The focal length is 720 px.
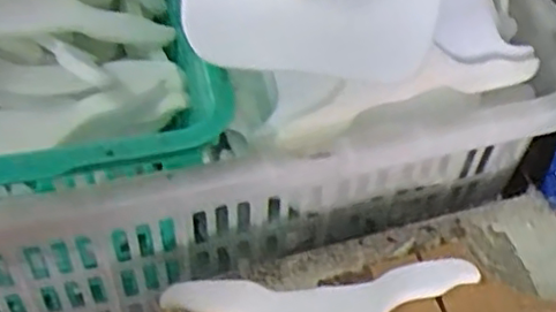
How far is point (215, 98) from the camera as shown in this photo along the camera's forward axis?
551 mm

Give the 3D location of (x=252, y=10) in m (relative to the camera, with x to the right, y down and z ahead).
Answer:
(-0.020, -0.116, 0.578)

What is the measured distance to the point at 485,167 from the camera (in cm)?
69.1

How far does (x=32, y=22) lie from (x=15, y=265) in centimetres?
21.9

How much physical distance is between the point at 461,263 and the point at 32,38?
1.413 ft

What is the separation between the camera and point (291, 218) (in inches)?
26.32

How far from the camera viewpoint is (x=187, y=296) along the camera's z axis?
0.603 meters

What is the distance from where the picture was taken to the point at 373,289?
0.591 metres

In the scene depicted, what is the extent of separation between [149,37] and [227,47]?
12.6cm

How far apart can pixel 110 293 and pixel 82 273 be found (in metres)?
0.041

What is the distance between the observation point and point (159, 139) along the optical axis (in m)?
0.522

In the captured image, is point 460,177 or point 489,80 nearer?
point 489,80

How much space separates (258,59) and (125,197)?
0.166 meters

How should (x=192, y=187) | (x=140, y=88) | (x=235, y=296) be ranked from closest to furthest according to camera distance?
(x=192, y=187) < (x=235, y=296) < (x=140, y=88)

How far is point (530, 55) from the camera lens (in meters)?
0.623

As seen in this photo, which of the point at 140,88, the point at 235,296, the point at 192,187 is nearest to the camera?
the point at 192,187

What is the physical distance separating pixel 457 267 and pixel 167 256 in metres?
0.249

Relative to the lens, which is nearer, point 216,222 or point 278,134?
point 278,134

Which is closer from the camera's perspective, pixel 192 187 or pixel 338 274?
pixel 192 187

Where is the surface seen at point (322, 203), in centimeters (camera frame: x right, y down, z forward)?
(4.1, 4.3, 65.7)

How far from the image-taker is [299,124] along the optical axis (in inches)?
23.15

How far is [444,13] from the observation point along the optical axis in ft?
2.016

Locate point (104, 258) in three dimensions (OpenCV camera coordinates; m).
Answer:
(-0.143, 0.085, 0.636)
